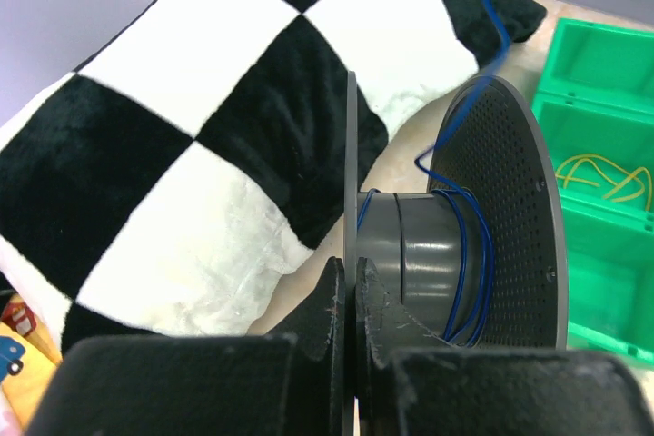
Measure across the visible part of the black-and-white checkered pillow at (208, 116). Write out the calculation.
Actual span ≈ 27.1 cm
Endpoints: (119, 34), (329, 227)
Span in the image = √((329 − 119)² + (227 − 34)²) = 285 px
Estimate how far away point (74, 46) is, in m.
0.45
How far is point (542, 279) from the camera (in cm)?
12.8
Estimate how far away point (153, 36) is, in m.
0.35
